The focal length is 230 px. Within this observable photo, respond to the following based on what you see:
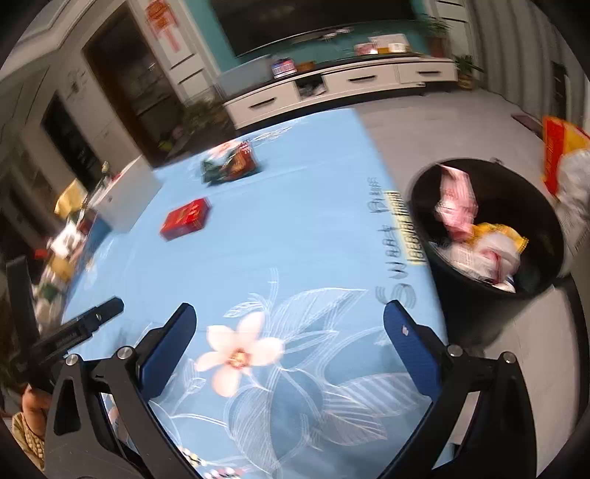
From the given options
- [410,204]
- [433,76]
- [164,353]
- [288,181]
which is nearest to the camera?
[164,353]

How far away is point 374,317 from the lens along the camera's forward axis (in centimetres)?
17.4

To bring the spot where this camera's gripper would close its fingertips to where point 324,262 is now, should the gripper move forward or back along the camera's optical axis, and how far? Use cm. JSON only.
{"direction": "forward", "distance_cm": 10.0}

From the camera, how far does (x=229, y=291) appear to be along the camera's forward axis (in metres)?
0.25

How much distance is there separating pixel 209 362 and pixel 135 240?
375 millimetres

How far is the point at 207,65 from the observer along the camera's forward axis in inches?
60.25

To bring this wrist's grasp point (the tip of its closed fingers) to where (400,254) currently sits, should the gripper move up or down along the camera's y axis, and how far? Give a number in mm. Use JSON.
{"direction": "up", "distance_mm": 23}

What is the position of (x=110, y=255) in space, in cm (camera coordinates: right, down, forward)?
(-46.2, 4.1, 44.2)

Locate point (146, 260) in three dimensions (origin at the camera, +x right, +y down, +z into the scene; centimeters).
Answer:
(-26.6, 3.8, 35.5)

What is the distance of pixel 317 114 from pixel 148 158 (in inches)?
108.97

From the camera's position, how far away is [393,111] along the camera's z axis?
4.343ft

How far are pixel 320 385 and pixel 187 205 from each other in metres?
0.35

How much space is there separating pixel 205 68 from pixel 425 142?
1.95 meters

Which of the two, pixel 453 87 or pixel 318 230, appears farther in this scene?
pixel 453 87

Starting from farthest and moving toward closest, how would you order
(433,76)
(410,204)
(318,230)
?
(433,76)
(318,230)
(410,204)

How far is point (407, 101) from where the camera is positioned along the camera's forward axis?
4.527 feet

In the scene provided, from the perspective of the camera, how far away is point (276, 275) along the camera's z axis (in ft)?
0.79

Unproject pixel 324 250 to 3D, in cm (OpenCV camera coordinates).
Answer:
(3.5, 1.1, 23.9)

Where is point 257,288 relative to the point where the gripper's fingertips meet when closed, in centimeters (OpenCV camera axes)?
(-3.8, 1.6, 10.8)

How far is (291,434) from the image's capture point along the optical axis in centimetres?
13.0

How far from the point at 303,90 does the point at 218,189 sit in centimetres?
160.9

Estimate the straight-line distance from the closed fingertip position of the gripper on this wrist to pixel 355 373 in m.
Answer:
0.09

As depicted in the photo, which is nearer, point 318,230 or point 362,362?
point 362,362

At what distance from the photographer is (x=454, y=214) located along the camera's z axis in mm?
229

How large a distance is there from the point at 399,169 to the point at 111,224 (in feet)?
3.66

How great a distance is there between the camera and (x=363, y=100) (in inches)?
61.46

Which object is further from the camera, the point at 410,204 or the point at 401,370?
the point at 410,204
